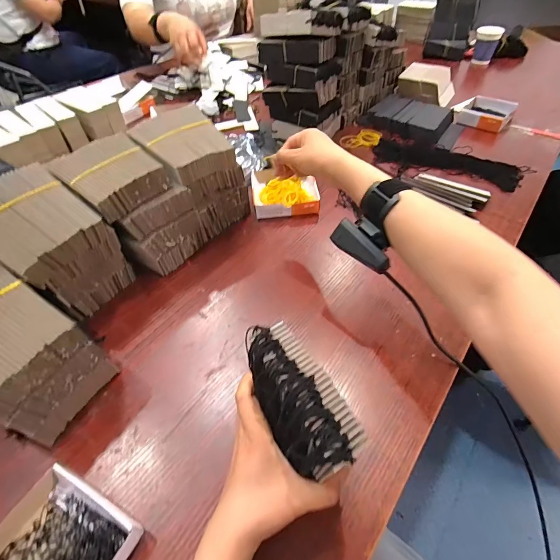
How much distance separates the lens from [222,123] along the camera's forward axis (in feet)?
2.665

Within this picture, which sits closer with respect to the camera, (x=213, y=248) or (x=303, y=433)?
(x=303, y=433)

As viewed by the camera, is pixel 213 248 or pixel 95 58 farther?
pixel 95 58

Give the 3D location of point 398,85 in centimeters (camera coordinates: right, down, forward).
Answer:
(31.7, -52.2, 85.3)

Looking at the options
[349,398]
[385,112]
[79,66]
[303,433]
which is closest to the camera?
[303,433]

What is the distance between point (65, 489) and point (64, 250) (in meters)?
0.228

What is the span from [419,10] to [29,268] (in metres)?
1.521

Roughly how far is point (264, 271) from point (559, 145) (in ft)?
2.387

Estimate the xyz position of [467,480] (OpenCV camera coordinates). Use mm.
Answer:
(514, 548, 900)

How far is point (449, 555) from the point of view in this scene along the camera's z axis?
85.5cm

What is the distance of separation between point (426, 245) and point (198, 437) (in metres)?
0.290

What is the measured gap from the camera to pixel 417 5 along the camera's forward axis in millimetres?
1172

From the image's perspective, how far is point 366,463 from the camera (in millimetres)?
316

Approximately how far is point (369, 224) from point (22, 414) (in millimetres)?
366

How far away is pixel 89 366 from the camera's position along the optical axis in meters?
0.345

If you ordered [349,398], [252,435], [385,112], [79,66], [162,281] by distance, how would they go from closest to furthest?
1. [252,435]
2. [349,398]
3. [162,281]
4. [385,112]
5. [79,66]

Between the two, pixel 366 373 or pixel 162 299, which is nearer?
pixel 366 373

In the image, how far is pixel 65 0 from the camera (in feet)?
6.296

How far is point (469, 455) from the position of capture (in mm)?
915

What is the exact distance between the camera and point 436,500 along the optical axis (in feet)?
3.005

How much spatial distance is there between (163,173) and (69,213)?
11.4cm

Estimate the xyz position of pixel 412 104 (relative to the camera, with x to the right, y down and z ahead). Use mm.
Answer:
(318, -423, 767)

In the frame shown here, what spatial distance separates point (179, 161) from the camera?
0.429 metres
